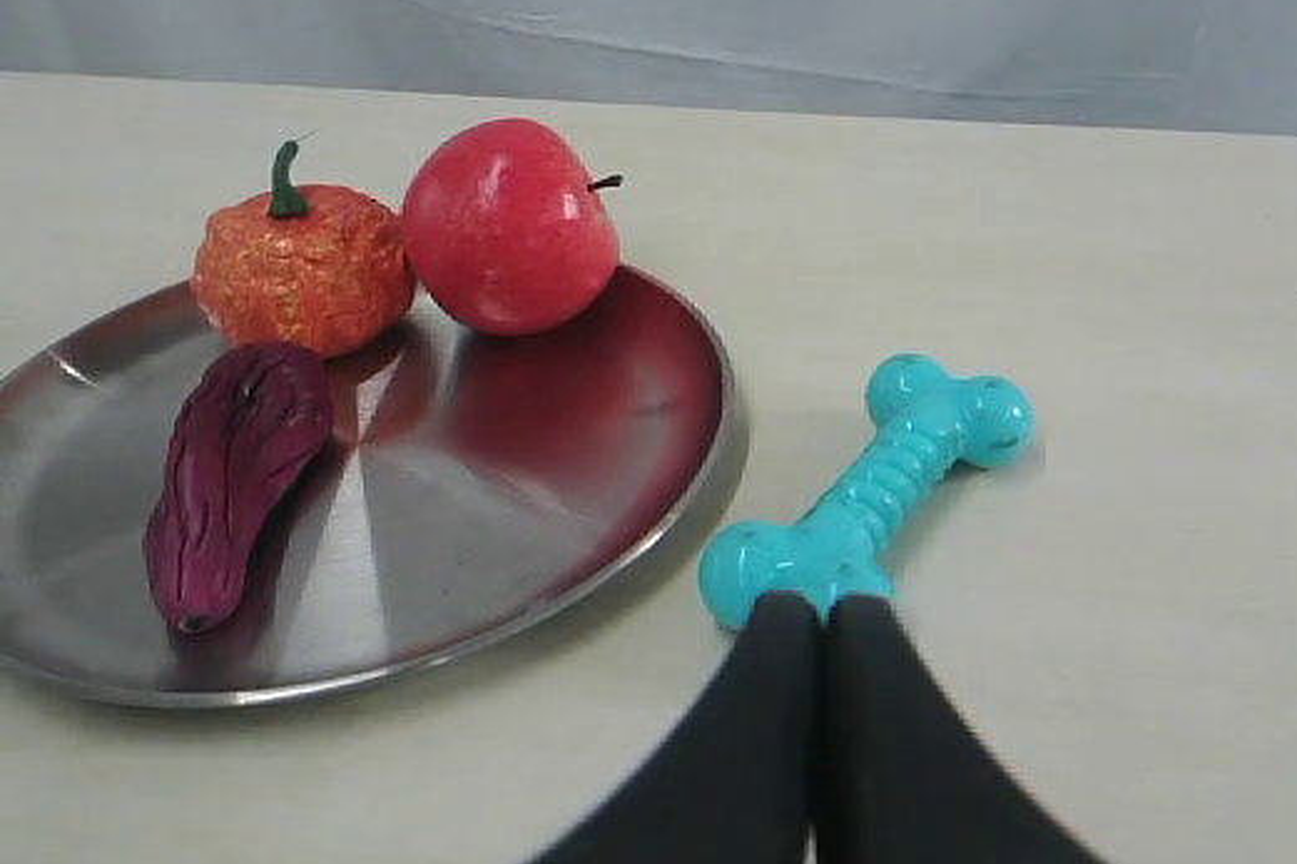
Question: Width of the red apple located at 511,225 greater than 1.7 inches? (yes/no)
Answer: Yes.

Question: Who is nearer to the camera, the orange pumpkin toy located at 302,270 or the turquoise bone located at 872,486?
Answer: turquoise bone

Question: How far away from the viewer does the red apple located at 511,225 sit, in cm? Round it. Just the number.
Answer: 45

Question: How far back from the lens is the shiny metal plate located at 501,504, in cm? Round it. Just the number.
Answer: 41

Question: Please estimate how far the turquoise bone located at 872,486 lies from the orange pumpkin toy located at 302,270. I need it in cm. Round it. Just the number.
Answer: 23

